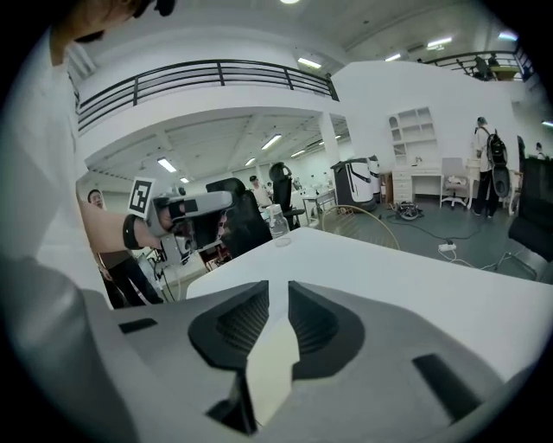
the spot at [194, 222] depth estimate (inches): 8.3
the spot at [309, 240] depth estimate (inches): 20.5
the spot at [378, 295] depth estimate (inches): 8.2
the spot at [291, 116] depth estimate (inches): 116.1
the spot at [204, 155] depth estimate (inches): 146.1
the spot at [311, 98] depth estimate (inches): 87.9
